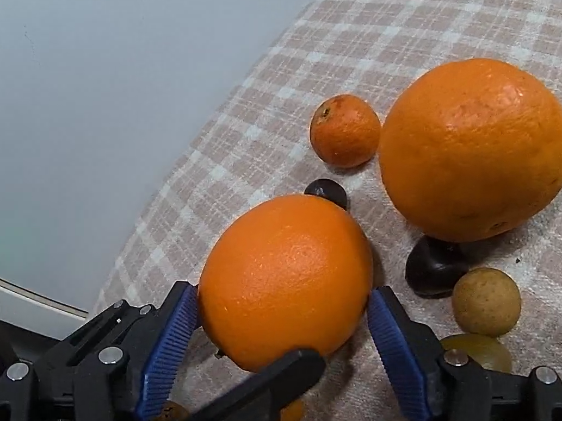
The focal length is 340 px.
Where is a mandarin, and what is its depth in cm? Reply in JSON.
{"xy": [344, 129], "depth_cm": 15.9}
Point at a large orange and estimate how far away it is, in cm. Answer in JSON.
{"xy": [286, 280], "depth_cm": 10.5}
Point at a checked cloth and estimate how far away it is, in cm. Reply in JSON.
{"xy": [438, 20], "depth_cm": 18.7}
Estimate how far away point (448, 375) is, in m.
0.067
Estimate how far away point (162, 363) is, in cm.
7.9
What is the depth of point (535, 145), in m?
0.073
